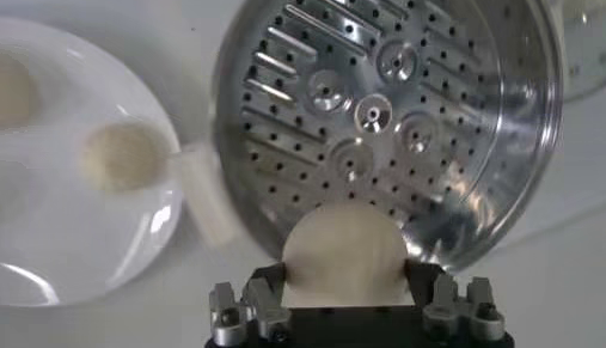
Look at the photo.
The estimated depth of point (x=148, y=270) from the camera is 53.0 centimeters.
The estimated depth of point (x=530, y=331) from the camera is 50.4 centimeters.
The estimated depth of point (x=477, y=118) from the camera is 39.5 centimeters.
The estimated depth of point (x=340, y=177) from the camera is 38.9 centimeters.
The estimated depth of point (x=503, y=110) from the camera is 38.8 centimeters.
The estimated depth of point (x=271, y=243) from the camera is 32.4 centimeters.
